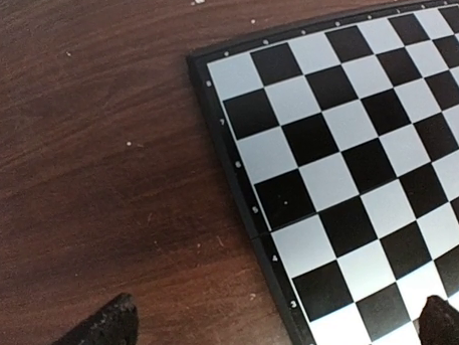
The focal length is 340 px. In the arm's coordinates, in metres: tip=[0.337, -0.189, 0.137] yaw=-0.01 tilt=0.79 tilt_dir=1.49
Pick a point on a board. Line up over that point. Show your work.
Board: at (384, 154)
Going straight down, the gripper lands at: (264, 291)
Error right in the picture ≈ 0.082 m
Error up in the picture ≈ 0.092 m
Picture right, in the arm's axes = (cos(yaw), sin(yaw)) = (cos(-0.01), sin(-0.01)) = (1.000, -0.010)
Picture up, in the arm's axes = (-sin(yaw), cos(yaw)) = (0.010, 1.000)
Move = error right × picture right + error up × picture up = 0.082 × (1.000, -0.010) + 0.092 × (0.010, 1.000) = (0.083, 0.091) m
Target = tip + move = (0.337, -0.189) + (0.083, 0.091) = (0.420, -0.098) m
Distance to move = √(0.083² + 0.091²) = 0.123 m
Lined up before the move (within 0.02 m)? 0.123 ≥ 0.02, so no
